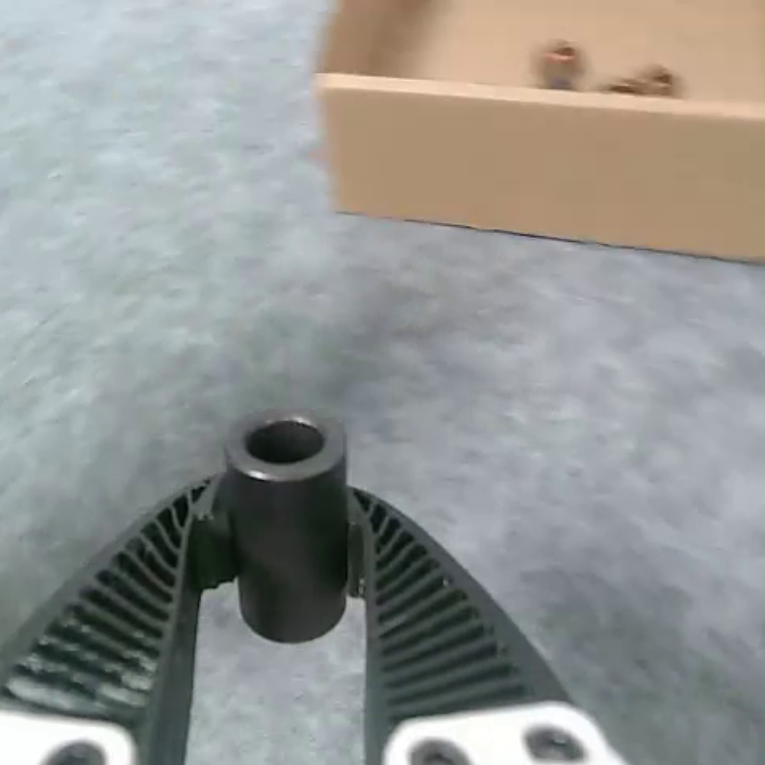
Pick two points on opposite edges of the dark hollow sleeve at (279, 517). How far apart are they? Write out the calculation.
Actual span ~ 4.1 cm
Endpoints: (278, 641), (281, 415)
Apparent span = sqrt((281 - 278)**2 + (641 - 415)**2) = 226 px
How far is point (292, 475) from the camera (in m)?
0.114
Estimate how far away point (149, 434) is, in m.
0.275
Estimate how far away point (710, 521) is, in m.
0.235
